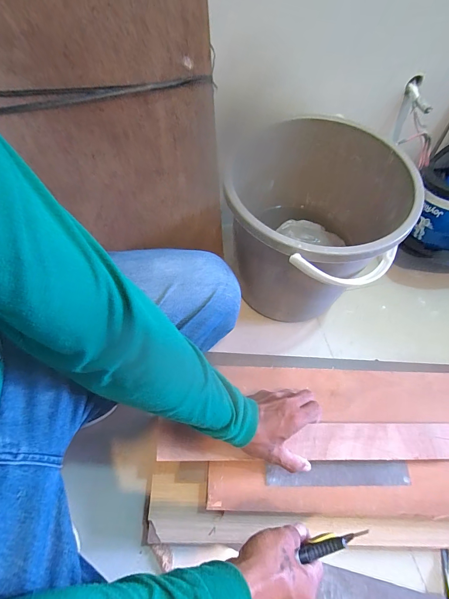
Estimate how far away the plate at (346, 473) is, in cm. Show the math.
Edges: (265, 473), (409, 473)
True size ≈ 22.0 cm
Apparent size = 409 - 265 = 144 px
Focal length ≈ 320 px
Depth = focal length · true size / apparent size = 320 · 22.0 / 144 = 48.9 cm
